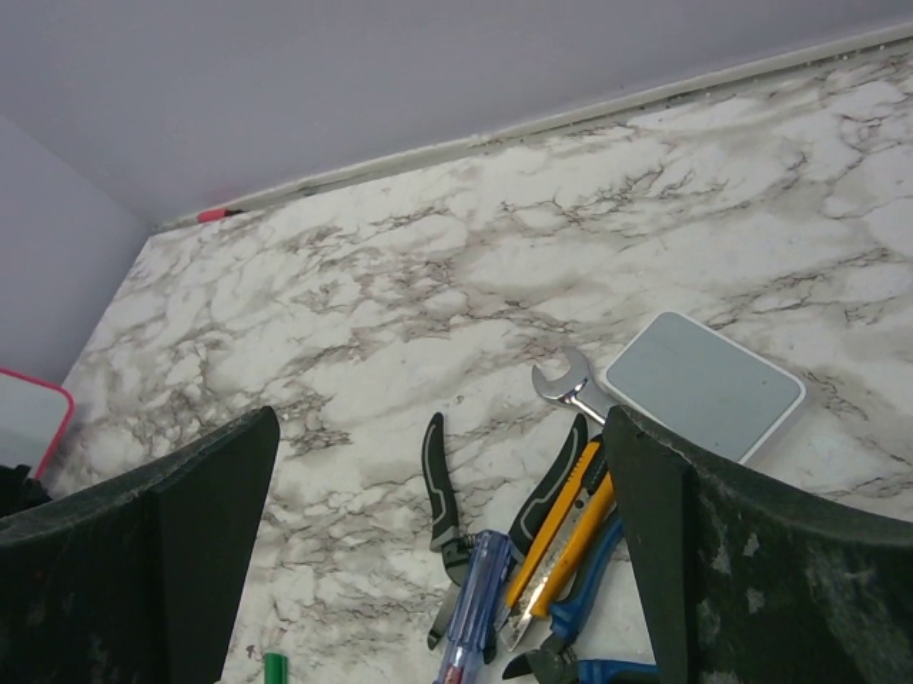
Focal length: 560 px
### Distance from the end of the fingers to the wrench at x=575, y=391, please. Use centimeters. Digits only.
25.9

